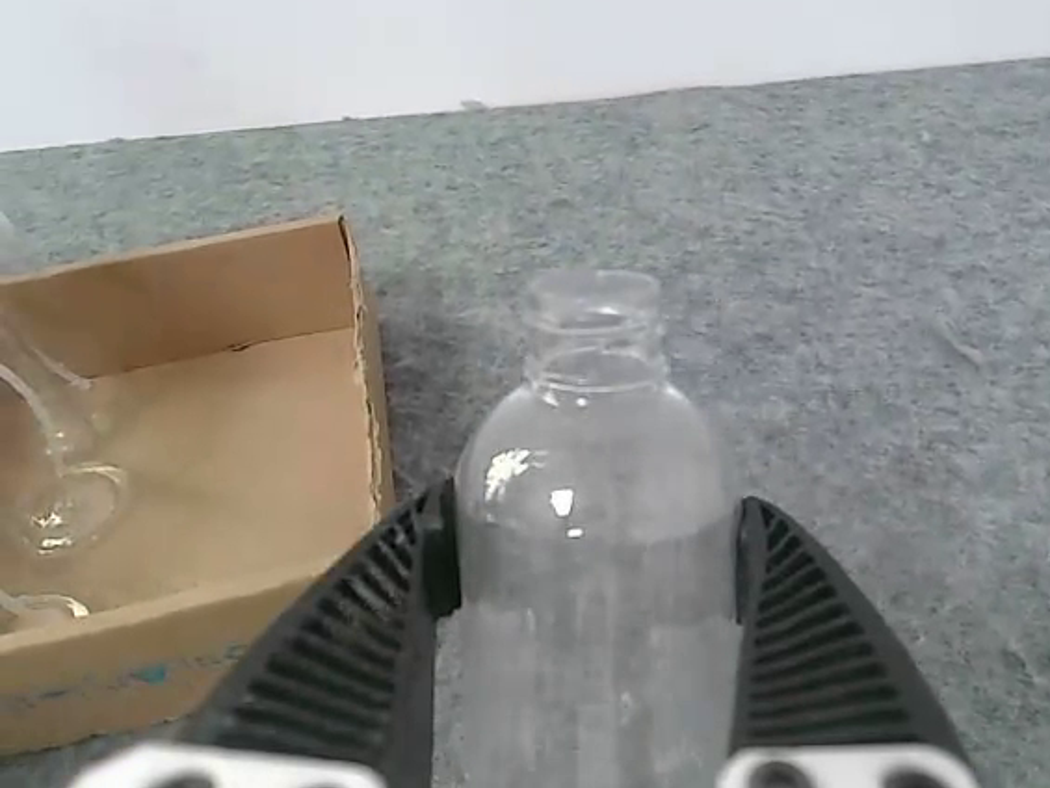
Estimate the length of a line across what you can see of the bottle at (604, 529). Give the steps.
True size ≈ 4.0 cm
Edge pixels: (460, 532), (733, 528)
Size in the image = √((733 - 460)² + (532 - 528)²) = 273 px
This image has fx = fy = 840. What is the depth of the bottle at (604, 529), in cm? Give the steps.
Distance = focal length × true size / size in the image = 840 × 4.0 / 273 = 12.3 cm
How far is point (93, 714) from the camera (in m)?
0.231
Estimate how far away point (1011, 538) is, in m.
0.272
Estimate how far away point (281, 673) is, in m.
0.087
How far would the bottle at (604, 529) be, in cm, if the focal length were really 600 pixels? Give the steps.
Distance = focal length × true size / size in the image = 600 × 4.0 / 273 = 8.8 cm
